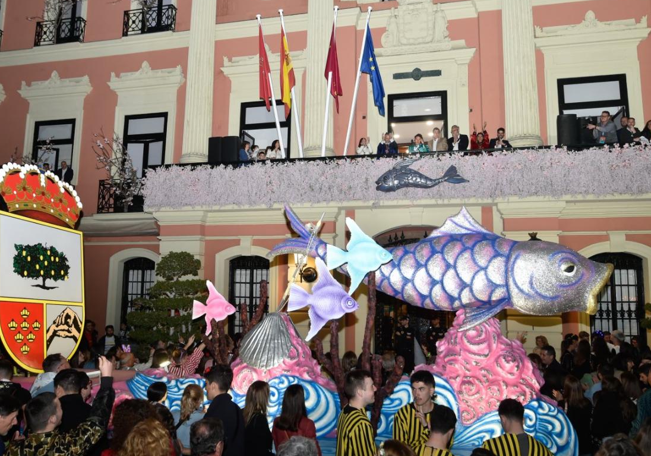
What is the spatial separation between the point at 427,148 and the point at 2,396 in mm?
10954

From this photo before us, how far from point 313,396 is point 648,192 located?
8755 mm

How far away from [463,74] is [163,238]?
342 inches

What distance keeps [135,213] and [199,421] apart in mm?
13547

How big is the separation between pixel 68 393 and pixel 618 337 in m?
9.91

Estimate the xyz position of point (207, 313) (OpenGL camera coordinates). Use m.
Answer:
(-1.58, -1.15, -7.86)

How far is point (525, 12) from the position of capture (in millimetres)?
14111

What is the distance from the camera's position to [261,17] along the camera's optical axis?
636 inches

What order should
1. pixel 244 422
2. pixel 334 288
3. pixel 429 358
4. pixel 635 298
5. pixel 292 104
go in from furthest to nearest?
pixel 292 104
pixel 635 298
pixel 429 358
pixel 334 288
pixel 244 422

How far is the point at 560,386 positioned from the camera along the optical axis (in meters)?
7.02

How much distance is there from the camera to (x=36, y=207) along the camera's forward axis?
29.3 feet

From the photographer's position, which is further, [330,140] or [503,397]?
[330,140]

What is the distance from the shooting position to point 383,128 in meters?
15.3

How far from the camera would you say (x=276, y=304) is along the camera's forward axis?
14432mm

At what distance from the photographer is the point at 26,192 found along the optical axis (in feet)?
28.9

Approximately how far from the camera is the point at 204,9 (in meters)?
16.3

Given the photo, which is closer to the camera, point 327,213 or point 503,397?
point 503,397

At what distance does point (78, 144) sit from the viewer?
17.7 m

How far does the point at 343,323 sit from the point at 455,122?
5.75 metres

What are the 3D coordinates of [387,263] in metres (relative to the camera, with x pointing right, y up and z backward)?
(0.72, -0.40, -6.74)

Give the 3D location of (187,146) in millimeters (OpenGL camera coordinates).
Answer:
(-3701, 2181, -15731)

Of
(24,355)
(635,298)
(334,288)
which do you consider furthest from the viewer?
(635,298)

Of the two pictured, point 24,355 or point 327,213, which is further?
point 327,213
